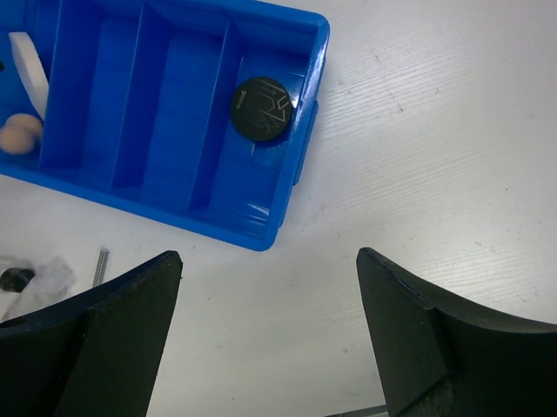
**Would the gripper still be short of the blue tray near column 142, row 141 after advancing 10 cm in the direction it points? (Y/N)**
Y

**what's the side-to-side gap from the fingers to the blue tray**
14.2 cm to the left

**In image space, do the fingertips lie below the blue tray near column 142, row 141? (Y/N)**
Y

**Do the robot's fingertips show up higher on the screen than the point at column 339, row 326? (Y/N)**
Y

